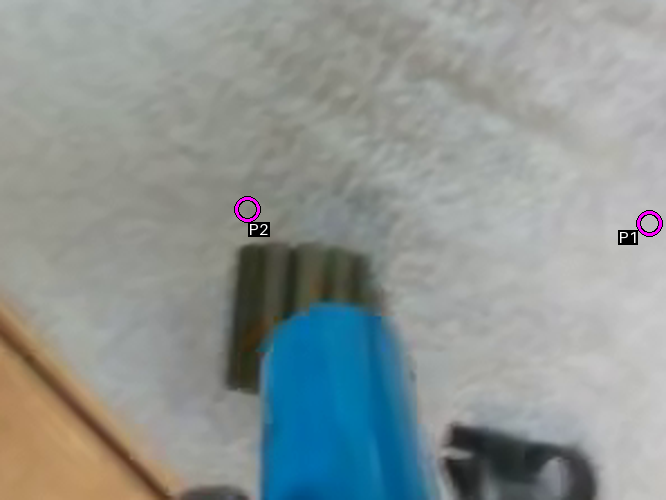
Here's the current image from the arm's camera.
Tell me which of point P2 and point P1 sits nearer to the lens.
point P1
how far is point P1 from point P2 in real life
138 millimeters
